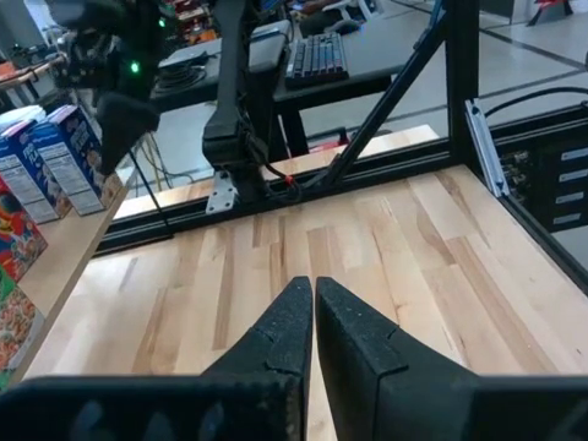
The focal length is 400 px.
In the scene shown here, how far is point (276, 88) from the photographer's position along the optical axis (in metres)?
1.052

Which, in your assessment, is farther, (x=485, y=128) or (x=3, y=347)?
(x=485, y=128)

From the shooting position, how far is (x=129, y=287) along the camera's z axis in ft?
1.993

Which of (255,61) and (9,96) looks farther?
(9,96)

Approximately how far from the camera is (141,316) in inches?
21.47

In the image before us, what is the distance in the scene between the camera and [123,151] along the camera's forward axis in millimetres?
473

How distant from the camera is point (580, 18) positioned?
375.3 centimetres

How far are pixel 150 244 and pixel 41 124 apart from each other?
0.943 feet

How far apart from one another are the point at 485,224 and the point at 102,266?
61.0 cm

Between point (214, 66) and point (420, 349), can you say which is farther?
point (214, 66)

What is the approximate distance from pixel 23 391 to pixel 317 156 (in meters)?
0.782

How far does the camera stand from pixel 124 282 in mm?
623

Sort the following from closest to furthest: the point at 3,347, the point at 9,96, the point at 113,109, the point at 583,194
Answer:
the point at 3,347
the point at 113,109
the point at 583,194
the point at 9,96

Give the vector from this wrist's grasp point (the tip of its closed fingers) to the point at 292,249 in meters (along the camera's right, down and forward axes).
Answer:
(-0.009, 0.023, 0.481)

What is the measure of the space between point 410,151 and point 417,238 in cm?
21.8

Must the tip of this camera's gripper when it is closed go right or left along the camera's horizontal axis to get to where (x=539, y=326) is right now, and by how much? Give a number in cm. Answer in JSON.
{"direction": "right", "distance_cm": 23.6}

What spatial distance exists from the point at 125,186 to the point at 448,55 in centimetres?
50.7

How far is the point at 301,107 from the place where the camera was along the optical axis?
1014mm

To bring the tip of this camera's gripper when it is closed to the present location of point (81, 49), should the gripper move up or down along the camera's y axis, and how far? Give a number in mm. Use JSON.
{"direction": "up", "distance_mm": 201}

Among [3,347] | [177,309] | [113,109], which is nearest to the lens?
[3,347]

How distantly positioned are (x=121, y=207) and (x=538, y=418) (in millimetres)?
849

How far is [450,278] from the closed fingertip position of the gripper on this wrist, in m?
0.408

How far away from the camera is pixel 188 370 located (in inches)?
17.75

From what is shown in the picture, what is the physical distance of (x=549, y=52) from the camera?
10.875 feet

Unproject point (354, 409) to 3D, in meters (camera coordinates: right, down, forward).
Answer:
(0.011, 0.033, 0.070)

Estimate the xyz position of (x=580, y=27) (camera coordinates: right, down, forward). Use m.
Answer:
(2.510, -1.696, 3.579)

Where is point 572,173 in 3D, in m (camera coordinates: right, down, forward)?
(0.460, -0.078, 0.671)
